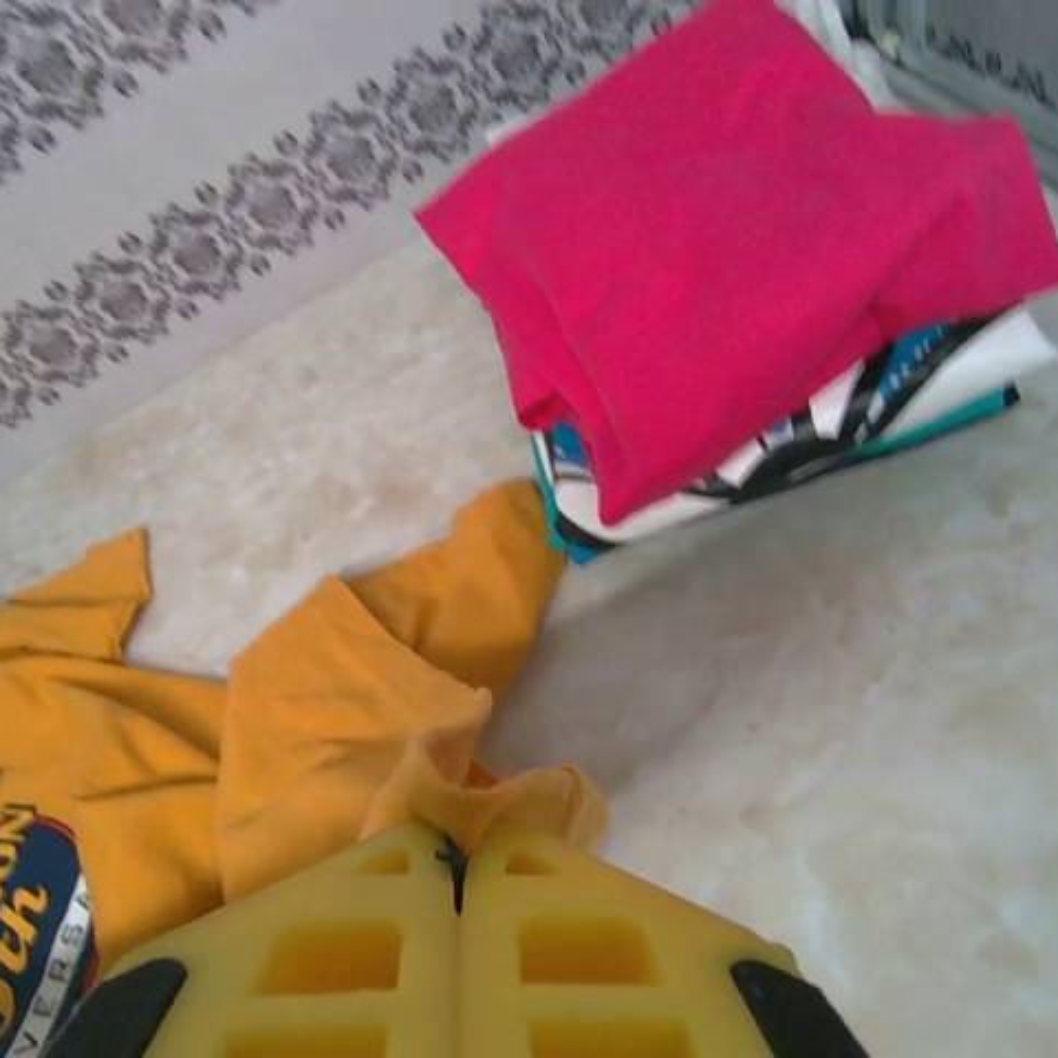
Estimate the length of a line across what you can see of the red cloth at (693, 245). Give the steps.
Physical size ≈ 16.8 cm
Opposite edges: (503, 347), (929, 120)
Size in pixels = sqrt((929 - 503)^2 + (347 - 120)^2) = 483 px
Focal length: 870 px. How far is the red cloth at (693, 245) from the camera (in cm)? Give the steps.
Depth = focal length * physical size / size in pixels = 870 * 16.8 / 483 = 30.3 cm
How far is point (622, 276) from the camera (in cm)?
31.8
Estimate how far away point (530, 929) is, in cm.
7.0
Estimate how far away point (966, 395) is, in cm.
29.8
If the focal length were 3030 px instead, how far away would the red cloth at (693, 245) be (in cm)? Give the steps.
Depth = focal length * physical size / size in pixels = 3030 * 16.8 / 483 = 105.4 cm
